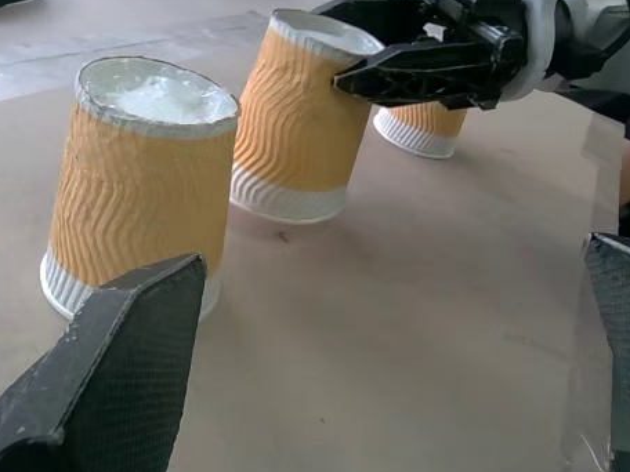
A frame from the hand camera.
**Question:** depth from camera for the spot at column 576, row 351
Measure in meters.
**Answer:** It's roughly 0.277 meters from the lens.

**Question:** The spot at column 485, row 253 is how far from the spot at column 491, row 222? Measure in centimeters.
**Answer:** Somewhere around 4.2 centimeters.

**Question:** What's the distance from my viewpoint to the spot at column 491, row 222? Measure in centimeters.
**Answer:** It's roughly 36.3 centimeters from the lens.

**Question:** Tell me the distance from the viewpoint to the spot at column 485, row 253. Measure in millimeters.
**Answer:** About 328 millimeters from the camera.

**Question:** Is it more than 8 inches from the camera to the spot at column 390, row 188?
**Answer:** Yes

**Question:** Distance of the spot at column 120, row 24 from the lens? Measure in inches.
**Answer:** It's 17.6 inches away.

